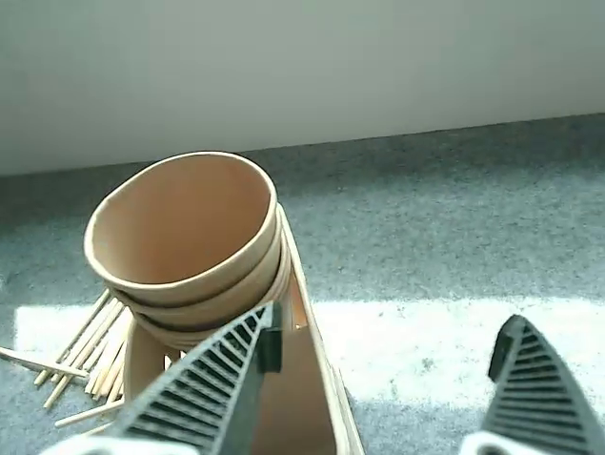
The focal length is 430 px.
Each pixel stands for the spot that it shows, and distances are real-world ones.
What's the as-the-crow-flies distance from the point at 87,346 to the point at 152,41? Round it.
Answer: about 33 cm
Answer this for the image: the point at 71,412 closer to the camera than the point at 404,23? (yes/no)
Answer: yes
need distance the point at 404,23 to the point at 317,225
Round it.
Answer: about 22 cm
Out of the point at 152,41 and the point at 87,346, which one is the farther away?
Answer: the point at 152,41
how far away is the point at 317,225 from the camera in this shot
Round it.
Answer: about 43 cm
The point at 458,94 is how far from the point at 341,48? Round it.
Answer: about 14 cm
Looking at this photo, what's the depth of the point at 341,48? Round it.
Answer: about 46 cm
